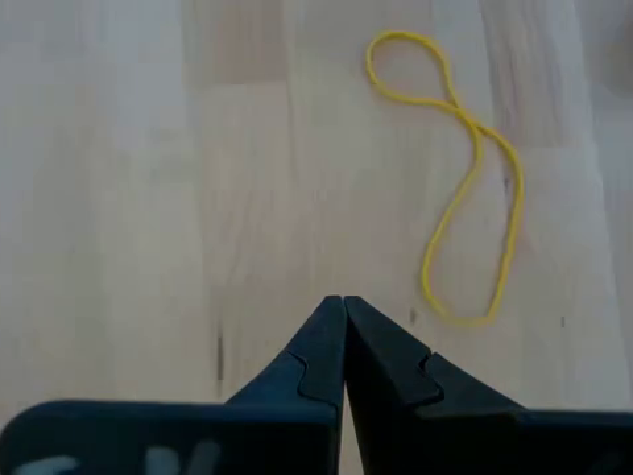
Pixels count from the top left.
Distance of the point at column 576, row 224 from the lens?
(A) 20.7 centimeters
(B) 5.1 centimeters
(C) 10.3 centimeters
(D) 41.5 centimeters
A
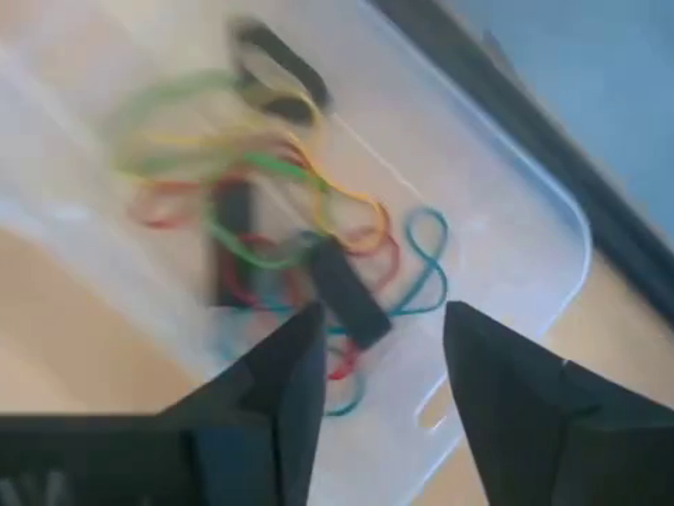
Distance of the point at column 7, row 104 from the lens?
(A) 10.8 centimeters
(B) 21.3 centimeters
B
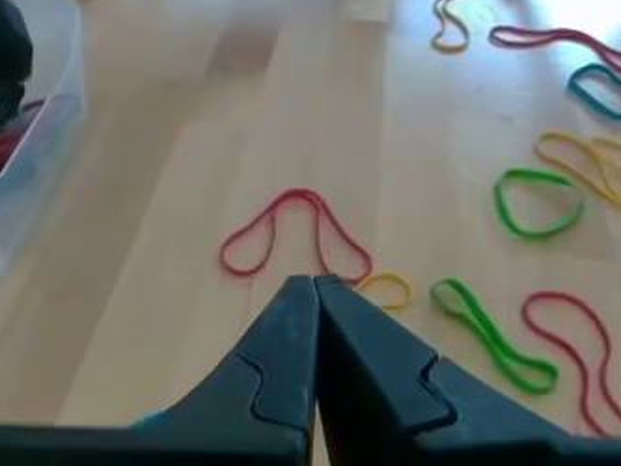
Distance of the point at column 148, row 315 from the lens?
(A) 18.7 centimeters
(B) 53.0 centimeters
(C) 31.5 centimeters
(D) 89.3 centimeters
C
